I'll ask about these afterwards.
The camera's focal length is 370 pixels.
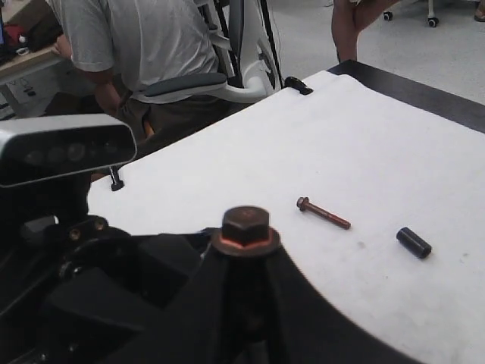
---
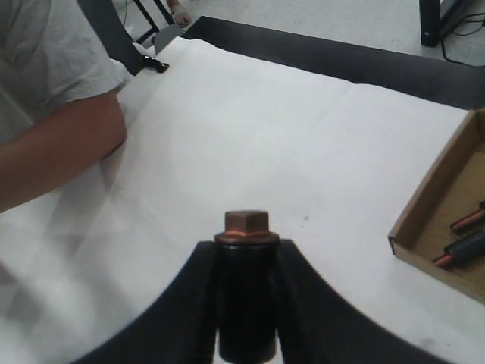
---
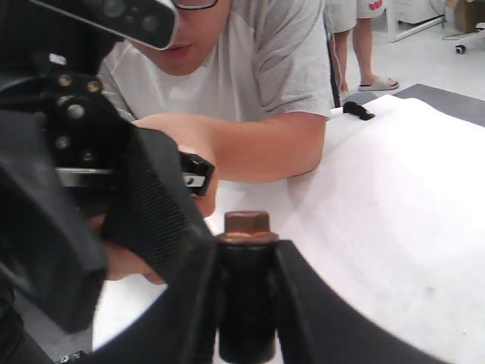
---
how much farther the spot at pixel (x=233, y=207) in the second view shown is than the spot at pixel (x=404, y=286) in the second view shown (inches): 4.9
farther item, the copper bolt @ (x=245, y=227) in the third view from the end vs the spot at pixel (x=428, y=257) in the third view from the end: spot at pixel (x=428, y=257) in the third view from the end
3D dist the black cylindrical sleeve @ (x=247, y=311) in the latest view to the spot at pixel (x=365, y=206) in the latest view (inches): 15.9
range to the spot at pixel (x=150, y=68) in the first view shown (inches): 44.8
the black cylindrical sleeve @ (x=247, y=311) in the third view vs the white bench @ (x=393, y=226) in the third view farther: white bench
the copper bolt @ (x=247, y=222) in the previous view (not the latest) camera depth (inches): 4.3
